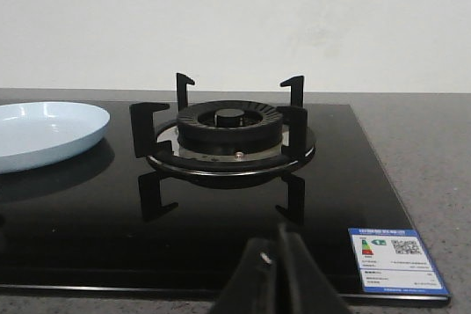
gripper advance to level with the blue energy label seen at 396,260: 12.6 cm.
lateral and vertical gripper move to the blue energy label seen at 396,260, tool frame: Right: 7.5 cm, down: 8.3 cm.
